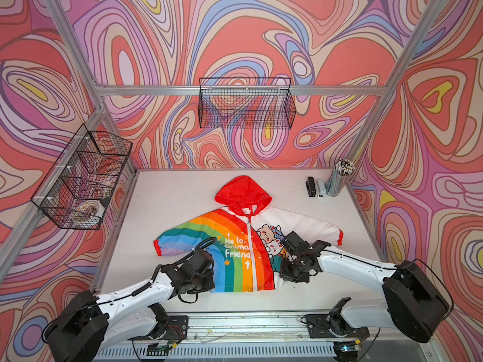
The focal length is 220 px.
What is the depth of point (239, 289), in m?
0.823
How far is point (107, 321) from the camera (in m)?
0.425
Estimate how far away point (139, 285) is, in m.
0.524
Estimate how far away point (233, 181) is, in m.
1.141
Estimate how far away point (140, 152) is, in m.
1.170
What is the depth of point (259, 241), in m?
0.946
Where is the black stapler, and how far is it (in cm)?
(310, 184), 111.4 cm
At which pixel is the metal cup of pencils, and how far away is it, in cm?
(334, 182), 104.7 cm
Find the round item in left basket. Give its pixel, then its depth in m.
(90, 211), 0.720 m
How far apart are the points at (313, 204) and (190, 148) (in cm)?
68.9
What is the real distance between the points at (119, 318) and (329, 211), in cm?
95.3
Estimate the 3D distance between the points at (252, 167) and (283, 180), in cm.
19.6
